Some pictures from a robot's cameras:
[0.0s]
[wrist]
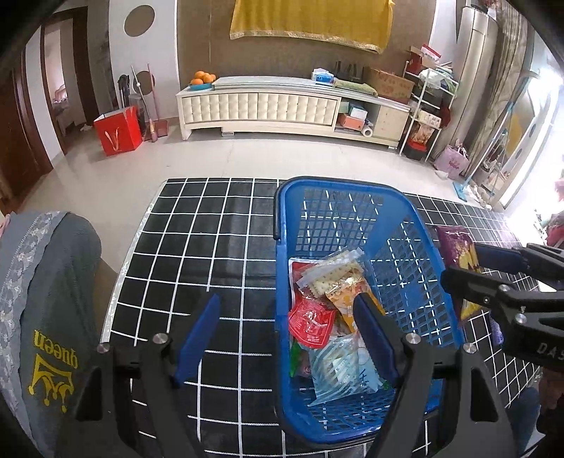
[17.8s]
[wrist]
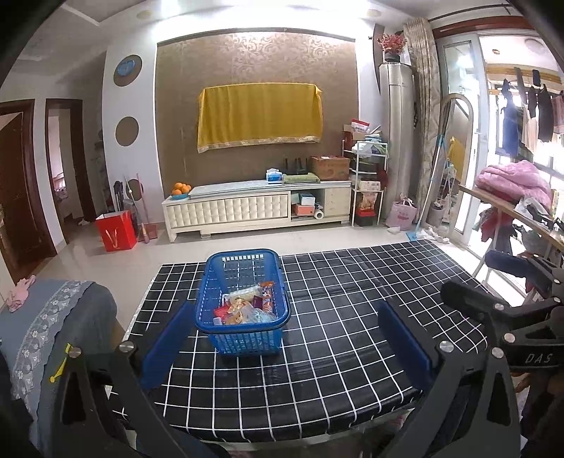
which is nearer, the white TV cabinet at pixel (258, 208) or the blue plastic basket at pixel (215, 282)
the blue plastic basket
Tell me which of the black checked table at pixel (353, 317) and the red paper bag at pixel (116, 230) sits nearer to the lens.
the black checked table
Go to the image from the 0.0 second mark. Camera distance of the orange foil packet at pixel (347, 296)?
269 mm
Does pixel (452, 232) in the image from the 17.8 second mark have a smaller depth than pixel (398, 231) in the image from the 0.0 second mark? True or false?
false
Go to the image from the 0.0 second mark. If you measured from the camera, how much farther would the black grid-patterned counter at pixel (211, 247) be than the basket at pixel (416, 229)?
106 mm
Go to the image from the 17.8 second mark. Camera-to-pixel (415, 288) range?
589 mm
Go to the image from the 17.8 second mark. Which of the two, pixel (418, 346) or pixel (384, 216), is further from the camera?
pixel (384, 216)
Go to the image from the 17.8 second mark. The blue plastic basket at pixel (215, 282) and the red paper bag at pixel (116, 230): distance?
1787 mm
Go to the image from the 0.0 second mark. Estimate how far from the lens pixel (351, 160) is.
1390 mm
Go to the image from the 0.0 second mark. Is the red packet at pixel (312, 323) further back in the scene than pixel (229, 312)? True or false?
false
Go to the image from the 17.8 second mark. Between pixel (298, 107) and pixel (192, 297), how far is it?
1910 mm
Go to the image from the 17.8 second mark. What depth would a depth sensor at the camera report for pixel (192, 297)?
587 mm
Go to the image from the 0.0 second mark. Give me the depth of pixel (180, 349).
69 mm
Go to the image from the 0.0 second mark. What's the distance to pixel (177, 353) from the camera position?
67 mm
